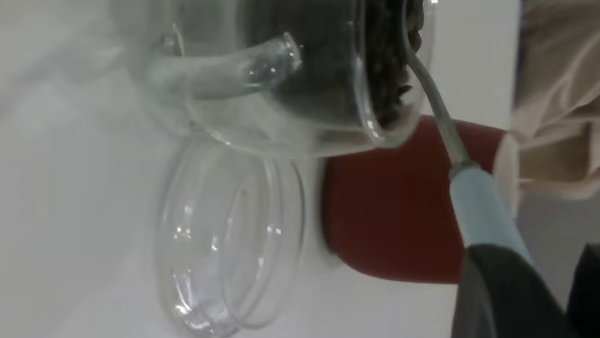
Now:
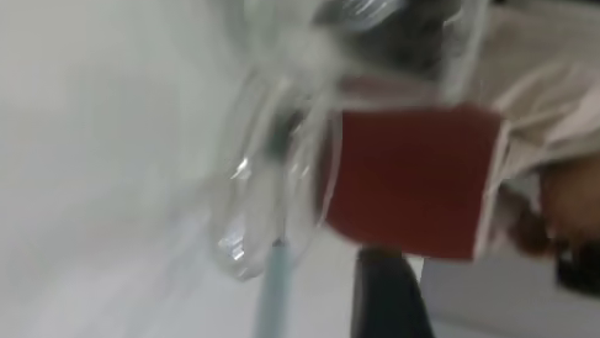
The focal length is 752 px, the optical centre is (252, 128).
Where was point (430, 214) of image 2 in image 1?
[430, 245]
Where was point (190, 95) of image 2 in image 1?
[134, 164]
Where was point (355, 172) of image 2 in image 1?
[351, 209]
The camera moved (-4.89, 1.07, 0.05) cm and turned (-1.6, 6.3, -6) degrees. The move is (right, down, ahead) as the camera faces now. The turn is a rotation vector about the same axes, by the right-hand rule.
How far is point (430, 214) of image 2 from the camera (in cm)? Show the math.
Match in image 1: (430, 245)
Lens distortion: small
Corrected for the turn = (430, 245) rotated by (1.6, -6.3, 6) degrees = (332, 235)
Disparity in x = 332 − 430 = -98 px
Pixels from centre = 332 − 252 = 80 px
Depth = (focal length × move right − pixels from centre × move ahead) ÷ disparity = (752 × (-4.89) − 80 × 0.05) ÷ (-98) = (-3677.28 − 4) ÷ (-98) = -3681.28 ÷ (-98) = 37.6 cm
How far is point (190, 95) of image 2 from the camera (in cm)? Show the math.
Match in image 1: (134, 164)
Lens distortion: small
Corrected for the turn = (134, 164) rotated by (1.6, -6.3, 6) degrees = (46, 126)
Disparity in x = 46 − 190 = -144 px
Pixels from centre = 46 − 252 = -206 px
Depth = (focal length × move right − pixels from centre × move ahead) ÷ disparity = (752 × (-4.89) − (-206) × 0.05) ÷ (-144) = (-3677.28 − (-10.3)) ÷ (-144) = -3666.98 ÷ (-144) = 25.5 cm
